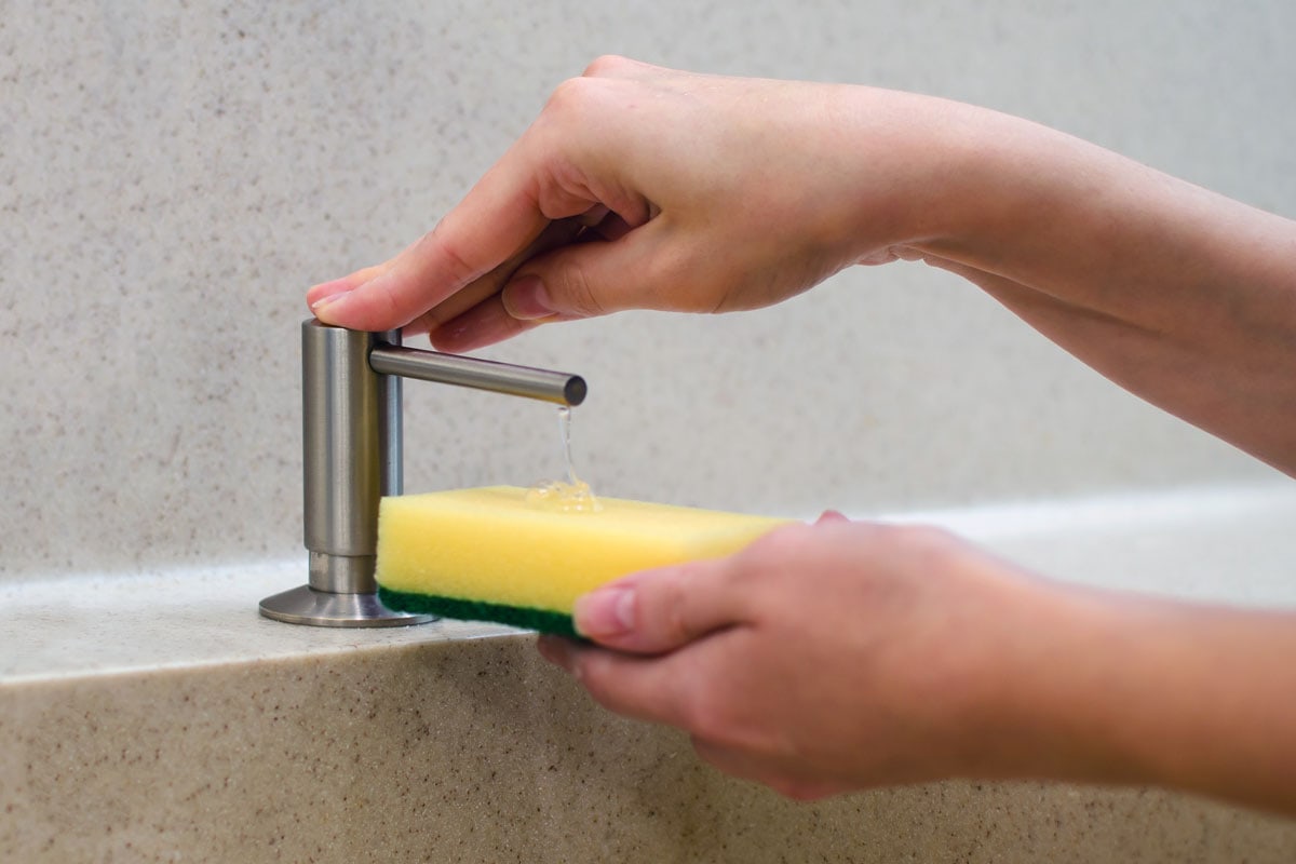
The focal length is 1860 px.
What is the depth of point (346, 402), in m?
0.505
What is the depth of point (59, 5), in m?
0.540
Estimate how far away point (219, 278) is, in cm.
56.7
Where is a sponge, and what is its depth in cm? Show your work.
Location: (532, 552)
Opposite edges: (377, 564), (785, 521)
Apparent size = √((785 − 377)² + (564 − 521)²) = 410 px
True size ≈ 10.0 cm
Depth = focal length × true size / apparent size = 1860 × 10.0 / 410 = 45.4 cm
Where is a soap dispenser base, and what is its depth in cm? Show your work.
Location: (336, 610)
Opposite edges: (260, 603), (435, 618)
Apparent size = √((435 − 260)² + (618 − 603)²) = 176 px
True size ≈ 4.8 cm
Depth = focal length × true size / apparent size = 1860 × 4.8 / 176 = 50.7 cm
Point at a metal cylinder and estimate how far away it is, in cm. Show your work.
Location: (343, 454)
Opposite edges: (343, 329), (346, 591)
Apparent size = √((346 − 343)² + (591 − 329)²) = 262 px
True size ≈ 7.2 cm
Depth = focal length × true size / apparent size = 1860 × 7.2 / 262 = 51.1 cm
